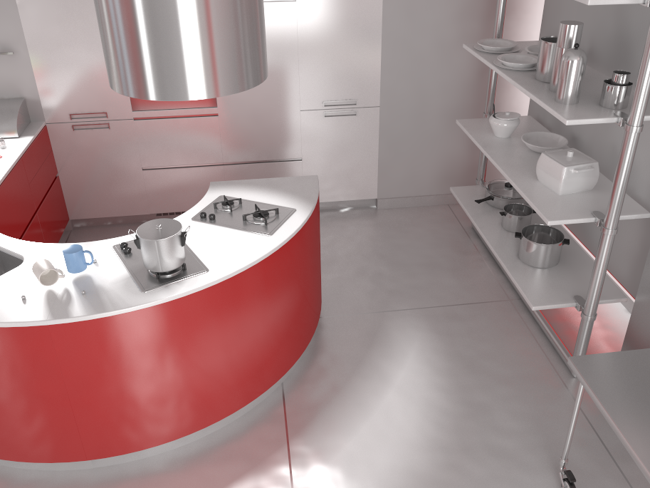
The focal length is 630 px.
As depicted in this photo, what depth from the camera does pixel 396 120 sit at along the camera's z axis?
4799 mm

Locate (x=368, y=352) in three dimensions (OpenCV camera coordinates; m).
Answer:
(0.25, 0.62, 3.62)

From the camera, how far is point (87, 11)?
13.6 ft

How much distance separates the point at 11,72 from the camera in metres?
4.29

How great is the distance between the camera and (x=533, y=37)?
4602mm

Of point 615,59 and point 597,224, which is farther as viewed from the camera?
point 615,59

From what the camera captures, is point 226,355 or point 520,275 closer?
point 226,355

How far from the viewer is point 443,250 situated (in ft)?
15.0

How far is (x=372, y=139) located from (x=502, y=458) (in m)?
2.66

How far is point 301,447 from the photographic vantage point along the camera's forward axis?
9.98 feet

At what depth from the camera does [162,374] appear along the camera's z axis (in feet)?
9.09

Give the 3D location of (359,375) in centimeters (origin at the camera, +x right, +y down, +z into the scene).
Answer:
(19, 72, 347)

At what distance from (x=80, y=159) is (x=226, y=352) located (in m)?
2.45

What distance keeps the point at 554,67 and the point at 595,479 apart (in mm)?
1950

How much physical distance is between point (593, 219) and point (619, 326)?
3.51ft

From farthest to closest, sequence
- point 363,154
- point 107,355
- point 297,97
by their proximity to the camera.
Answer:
1. point 363,154
2. point 297,97
3. point 107,355

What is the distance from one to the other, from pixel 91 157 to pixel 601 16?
3.51 meters

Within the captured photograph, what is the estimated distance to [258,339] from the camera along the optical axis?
305 cm

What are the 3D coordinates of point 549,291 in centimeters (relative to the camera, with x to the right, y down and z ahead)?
(122, 26, 340)

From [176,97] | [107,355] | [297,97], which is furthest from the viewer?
[297,97]

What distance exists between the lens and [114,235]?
4.85 meters

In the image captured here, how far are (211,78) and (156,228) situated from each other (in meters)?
0.70

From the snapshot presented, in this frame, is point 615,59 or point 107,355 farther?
point 615,59
